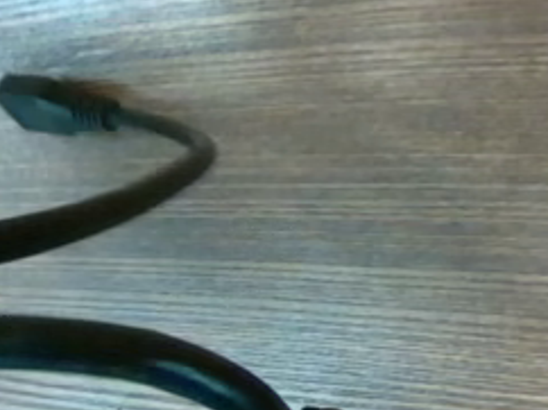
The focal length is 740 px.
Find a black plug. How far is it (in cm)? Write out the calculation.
Pixel: (57, 107)
Endpoints: (52, 133), (59, 79)
Apparent span = sqrt((59 - 52)^2 + (133 - 79)^2) = 54 px
True span: about 1.8 cm
Distance from the camera = focal length * true span / apparent span = 740 * 1.8 / 54 = 24.7 cm
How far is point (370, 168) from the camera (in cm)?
20.8
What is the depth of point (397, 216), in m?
0.209
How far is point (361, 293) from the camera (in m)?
0.218
